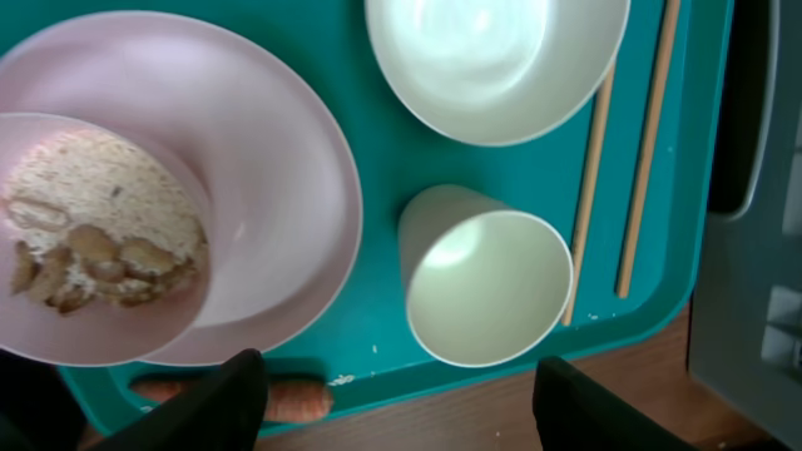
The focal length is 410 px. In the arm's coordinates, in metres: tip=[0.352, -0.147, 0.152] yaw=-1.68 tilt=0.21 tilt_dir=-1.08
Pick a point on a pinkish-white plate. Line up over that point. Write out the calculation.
Pinkish-white plate: pixel (152, 74)
Spot straight below the gripper: (357, 208)
Gap right in the image ≈ -0.097 m
Gap up in the image ≈ 0.067 m
Image right, in the arm's axes = (cos(yaw), sin(yaw)) = (cos(-1.68), sin(-1.68)) = (-0.109, -0.994)
Image up, in the arm's axes = (-sin(yaw), cos(yaw)) = (0.994, -0.109)
Move = gap right · image right + gap up · image up = -0.097 · (-0.109, -0.994) + 0.067 · (0.994, -0.109) = (0.077, 0.089) m
New position = tip + move = (0.352, -0.147) + (0.077, 0.089) = (0.429, -0.058) m
Length of the move = √(0.077² + 0.089²) = 0.118 m
Lined up already (within 0.02 m)? 0.118 ≥ 0.02, so no
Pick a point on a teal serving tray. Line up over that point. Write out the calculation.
Teal serving tray: pixel (357, 346)
Spot straight below the gripper: (357, 208)
Gap right in the image ≈ 0.001 m
Gap up in the image ≈ -0.107 m
Image right, in the arm's axes = (cos(yaw), sin(yaw)) = (cos(-1.68), sin(-1.68)) = (-0.109, -0.994)
Image up, in the arm's axes = (-sin(yaw), cos(yaw)) = (0.994, -0.109)
Move = gap right · image right + gap up · image up = 0.001 · (-0.109, -0.994) + (-0.107) · (0.994, -0.109) = (-0.106, 0.011) m
New position = tip + move = (0.352, -0.147) + (-0.106, 0.011) = (0.246, -0.136) m
Length of the move = √((-0.106)² + 0.011²) = 0.107 m
Lined up already (within 0.02 m)? 0.107 ≥ 0.02, so no
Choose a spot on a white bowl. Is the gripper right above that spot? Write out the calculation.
White bowl: pixel (496, 64)
Spot straight below the gripper: (357, 208)
Gap right in the image ≈ 0.080 m
Gap up in the image ≈ 0.074 m
Image right, in the arm's axes = (cos(yaw), sin(yaw)) = (cos(-1.68), sin(-1.68)) = (-0.109, -0.994)
Image up, in the arm's axes = (-sin(yaw), cos(yaw)) = (0.994, -0.109)
Move = gap right · image right + gap up · image up = 0.080 · (-0.109, -0.994) + 0.074 · (0.994, -0.109) = (0.065, -0.088) m
New position = tip + move = (0.352, -0.147) + (0.065, -0.088) = (0.417, -0.235) m
Length of the move = √(0.065² + (-0.088)²) = 0.109 m
Lined up (within 0.02 m)? 0.109 ≥ 0.02, so no
